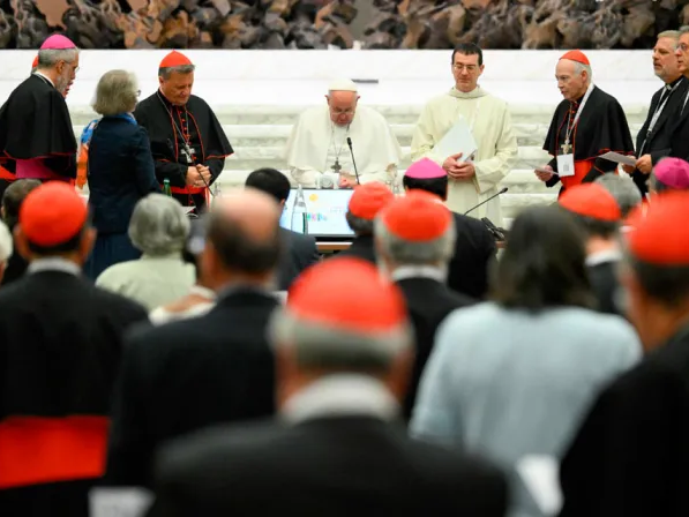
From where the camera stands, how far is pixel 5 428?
8196mm

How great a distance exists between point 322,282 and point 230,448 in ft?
1.00

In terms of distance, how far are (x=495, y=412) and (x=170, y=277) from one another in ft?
12.2

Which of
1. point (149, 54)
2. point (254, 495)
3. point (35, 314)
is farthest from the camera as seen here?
point (149, 54)

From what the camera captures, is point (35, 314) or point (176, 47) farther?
point (176, 47)

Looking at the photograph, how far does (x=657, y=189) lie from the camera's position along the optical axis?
15.0m

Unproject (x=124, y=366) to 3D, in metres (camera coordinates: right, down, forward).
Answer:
(-0.50, 0.25, 6.77)

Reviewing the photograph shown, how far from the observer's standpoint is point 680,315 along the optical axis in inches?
245

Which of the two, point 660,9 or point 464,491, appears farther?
point 660,9

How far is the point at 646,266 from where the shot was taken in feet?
20.4

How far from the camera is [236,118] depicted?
2839 centimetres

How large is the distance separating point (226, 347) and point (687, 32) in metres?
13.7

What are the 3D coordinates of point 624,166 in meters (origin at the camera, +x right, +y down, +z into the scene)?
(1.87, -0.61, 19.67)

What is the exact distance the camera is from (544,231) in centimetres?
718

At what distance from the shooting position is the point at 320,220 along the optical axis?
694 inches

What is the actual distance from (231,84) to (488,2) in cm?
303

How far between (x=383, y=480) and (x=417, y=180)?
945 centimetres

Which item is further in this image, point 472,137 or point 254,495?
point 472,137

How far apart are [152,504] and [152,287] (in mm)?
5630

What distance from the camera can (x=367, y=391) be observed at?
462 centimetres

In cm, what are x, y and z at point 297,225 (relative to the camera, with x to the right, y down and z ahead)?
(-28, -20, 1758)

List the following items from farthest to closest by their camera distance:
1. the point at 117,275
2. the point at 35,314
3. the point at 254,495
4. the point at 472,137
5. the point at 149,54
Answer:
the point at 149,54, the point at 472,137, the point at 117,275, the point at 35,314, the point at 254,495

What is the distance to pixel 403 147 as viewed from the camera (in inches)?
1106
